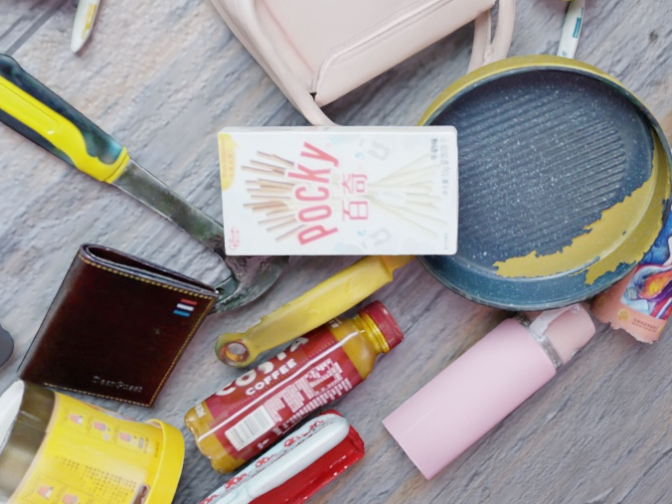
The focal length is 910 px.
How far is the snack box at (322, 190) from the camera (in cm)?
60.9
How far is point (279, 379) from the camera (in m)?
0.683
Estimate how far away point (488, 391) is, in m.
0.757
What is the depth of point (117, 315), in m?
0.616
